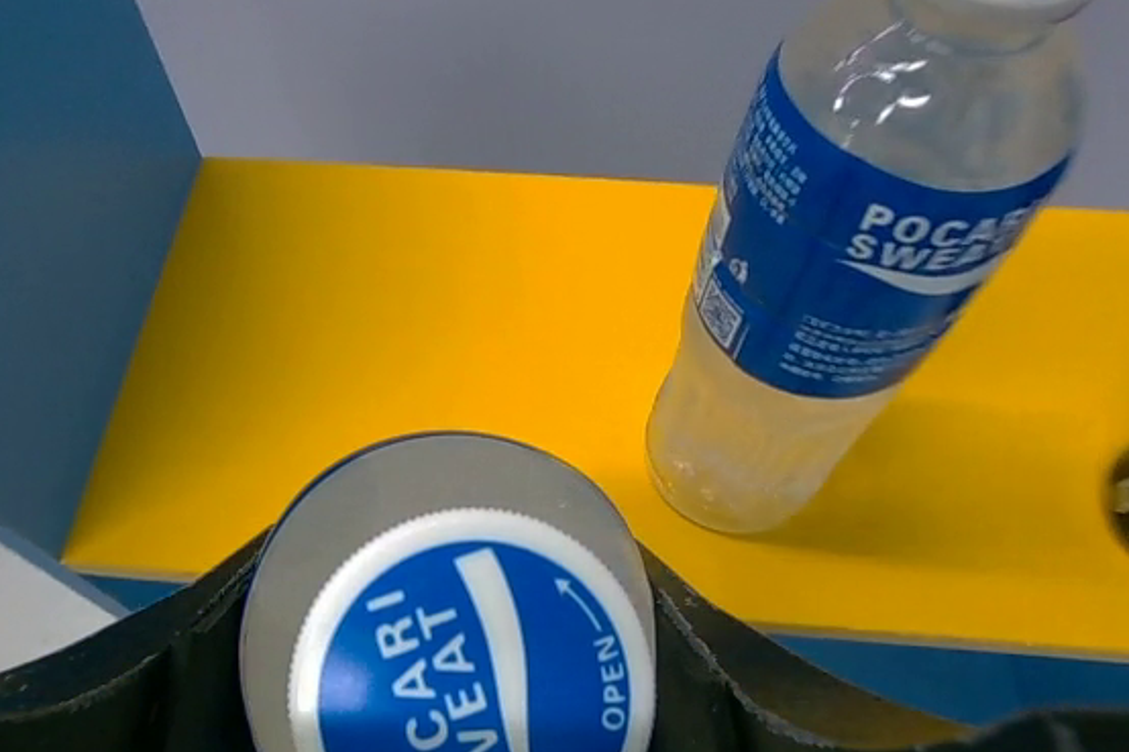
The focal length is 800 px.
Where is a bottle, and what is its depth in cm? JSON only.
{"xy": [911, 125], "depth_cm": 14.0}
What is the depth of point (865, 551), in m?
0.276
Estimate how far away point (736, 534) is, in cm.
28.1
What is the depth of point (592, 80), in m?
0.433
